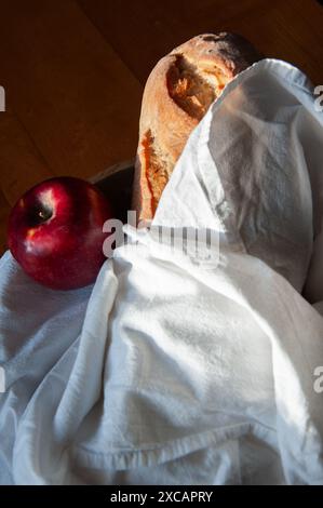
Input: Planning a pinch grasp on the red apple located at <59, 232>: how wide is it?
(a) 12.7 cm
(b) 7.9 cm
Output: (b)
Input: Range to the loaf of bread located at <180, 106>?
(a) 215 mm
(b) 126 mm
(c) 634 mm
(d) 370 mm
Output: (c)
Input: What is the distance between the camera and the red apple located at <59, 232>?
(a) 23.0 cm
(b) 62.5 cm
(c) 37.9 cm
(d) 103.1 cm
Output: (b)
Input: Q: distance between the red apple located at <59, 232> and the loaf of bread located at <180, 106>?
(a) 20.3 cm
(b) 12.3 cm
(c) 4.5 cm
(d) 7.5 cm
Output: (b)
